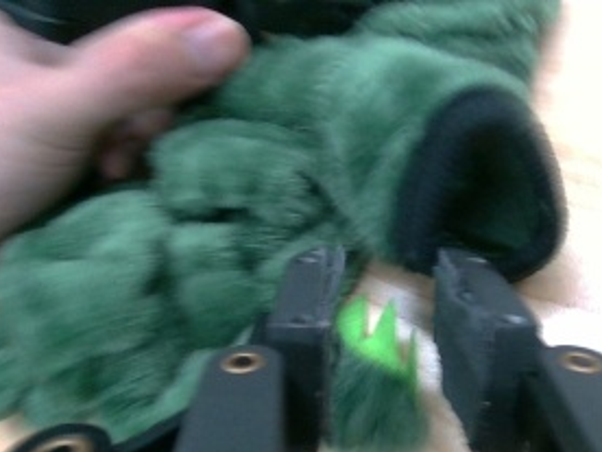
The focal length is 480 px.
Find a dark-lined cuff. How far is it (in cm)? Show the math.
Position in the image: (478, 191)
Edges: (403, 177), (560, 189)
Span in the image = √((560 − 403)² + (189 − 177)²) = 157 px
Real span ≈ 3.1 cm
Depth = focal length × real span ÷ span in the image = 480 × 3.1 ÷ 157 = 9.5 cm
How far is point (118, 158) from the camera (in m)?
0.15
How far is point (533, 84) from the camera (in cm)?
15.6
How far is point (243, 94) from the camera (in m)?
0.13
